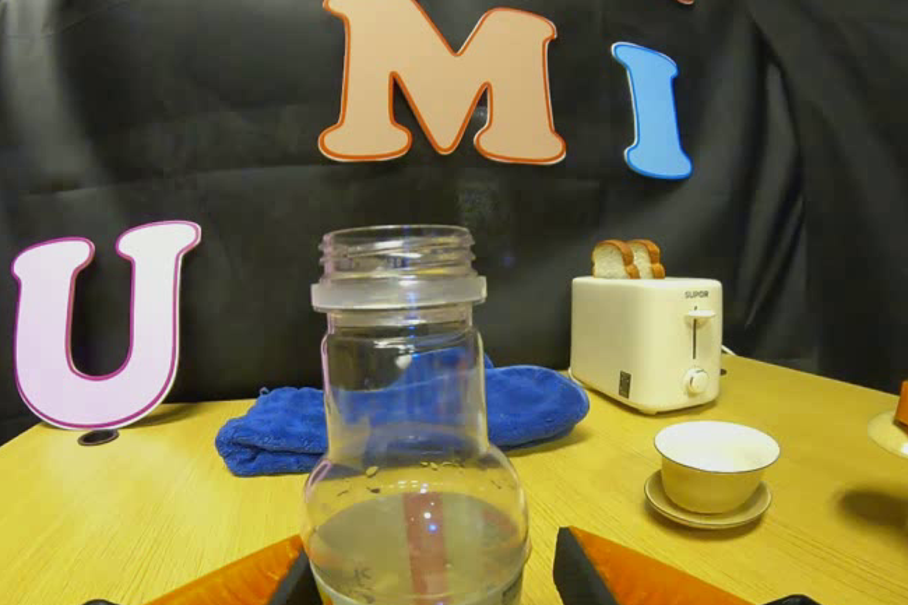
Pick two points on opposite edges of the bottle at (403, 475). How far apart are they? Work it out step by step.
Physical size ~ 5.1 cm
Opposite edges: (310, 475), (514, 475)
Size in the image = 514 - 310 = 204 px
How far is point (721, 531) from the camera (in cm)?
22.6
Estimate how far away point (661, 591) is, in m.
0.09
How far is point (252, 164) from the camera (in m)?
0.49
